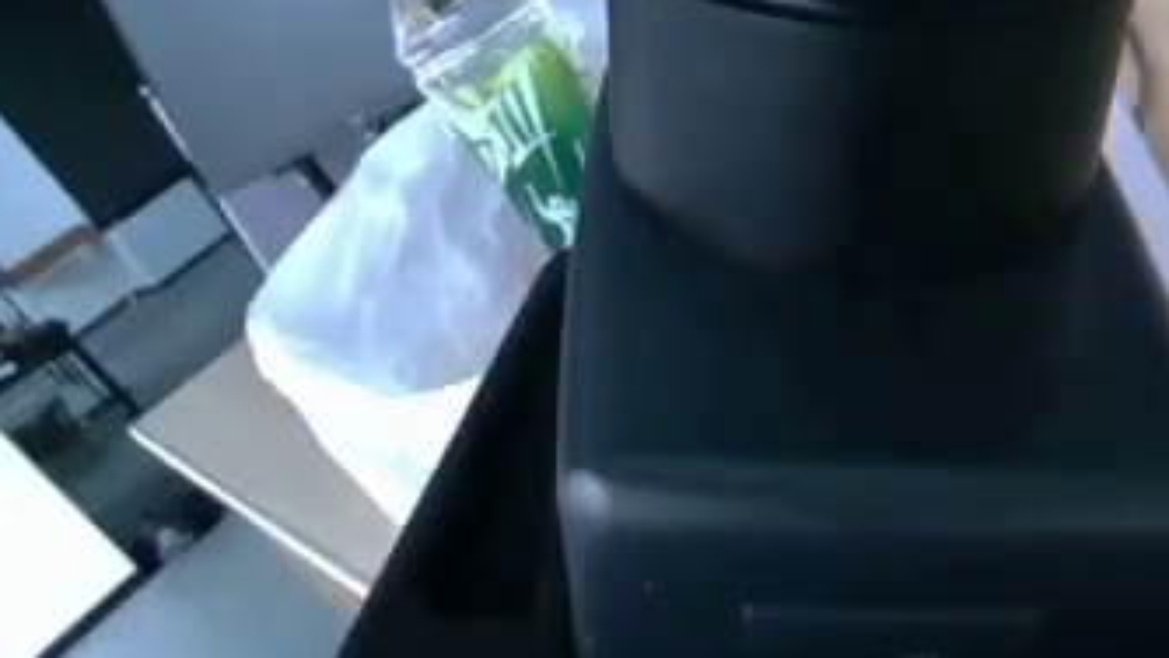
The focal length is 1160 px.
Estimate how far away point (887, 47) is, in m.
0.066
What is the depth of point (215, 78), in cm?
121.0
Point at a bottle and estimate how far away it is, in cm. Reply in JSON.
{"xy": [488, 57], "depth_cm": 50.8}
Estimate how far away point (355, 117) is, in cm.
110.0
